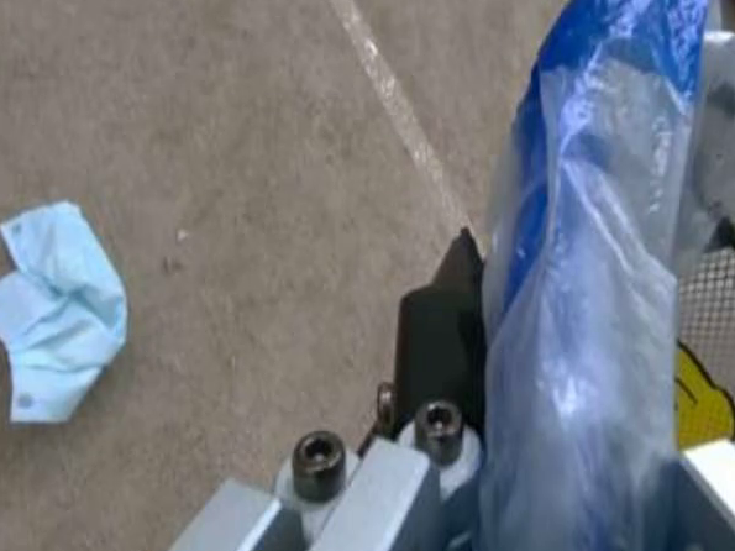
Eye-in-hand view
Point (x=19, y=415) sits 38.0 centimetres from the camera.
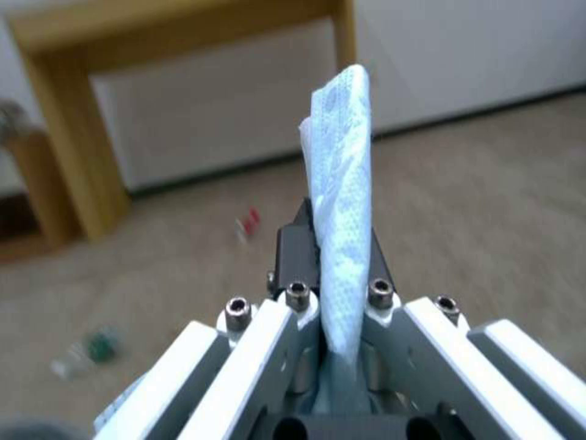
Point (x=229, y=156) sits 184.8 centimetres from the camera.
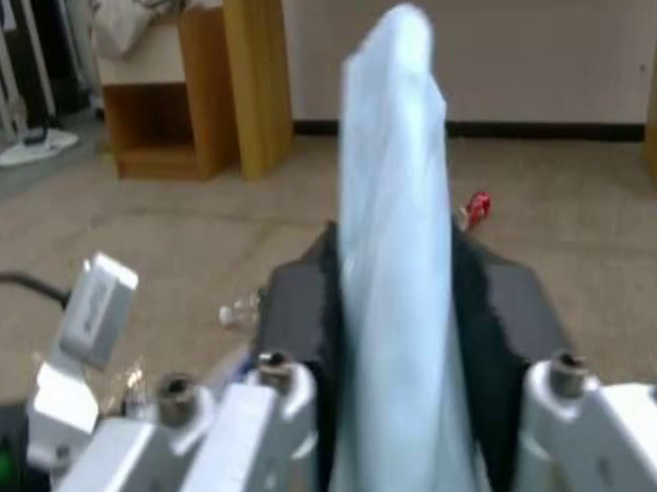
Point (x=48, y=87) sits 270.9 centimetres from the camera.
